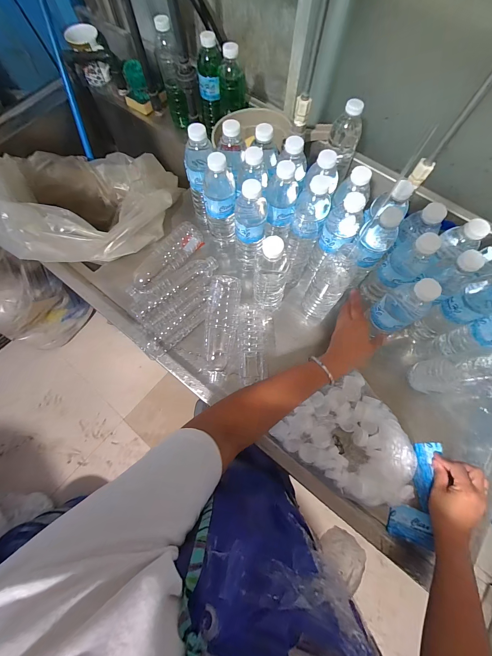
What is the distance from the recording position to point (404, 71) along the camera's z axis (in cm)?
65.2

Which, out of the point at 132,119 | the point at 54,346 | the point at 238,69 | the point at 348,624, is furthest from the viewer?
the point at 54,346

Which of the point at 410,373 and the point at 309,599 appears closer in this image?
the point at 309,599

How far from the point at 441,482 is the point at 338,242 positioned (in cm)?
45.1

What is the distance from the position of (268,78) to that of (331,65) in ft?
0.702

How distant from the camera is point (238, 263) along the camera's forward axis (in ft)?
1.961

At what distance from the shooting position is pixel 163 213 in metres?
0.609

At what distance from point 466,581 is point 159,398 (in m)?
1.220

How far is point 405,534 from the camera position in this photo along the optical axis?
436mm

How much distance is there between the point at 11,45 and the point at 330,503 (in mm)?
1579

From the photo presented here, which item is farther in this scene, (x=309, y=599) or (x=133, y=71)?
(x=133, y=71)

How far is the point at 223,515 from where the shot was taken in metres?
0.261

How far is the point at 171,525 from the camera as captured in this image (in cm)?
22.0

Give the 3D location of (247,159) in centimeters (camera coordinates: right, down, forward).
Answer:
(0.3, -28.6, 44.0)

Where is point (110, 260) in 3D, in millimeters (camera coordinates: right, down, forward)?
(-293, -146, 559)

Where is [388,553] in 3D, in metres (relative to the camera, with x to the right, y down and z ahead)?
(0.236, 0.372, 0.428)

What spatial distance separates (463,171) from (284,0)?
0.543 m

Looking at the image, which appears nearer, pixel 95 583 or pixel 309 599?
pixel 95 583

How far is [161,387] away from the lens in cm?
134.3

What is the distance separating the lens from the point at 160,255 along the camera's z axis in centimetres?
58.6

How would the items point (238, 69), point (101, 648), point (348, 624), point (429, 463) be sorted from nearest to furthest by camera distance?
1. point (101, 648)
2. point (348, 624)
3. point (429, 463)
4. point (238, 69)

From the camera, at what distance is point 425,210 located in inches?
16.06

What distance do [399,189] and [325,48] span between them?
38.2 centimetres
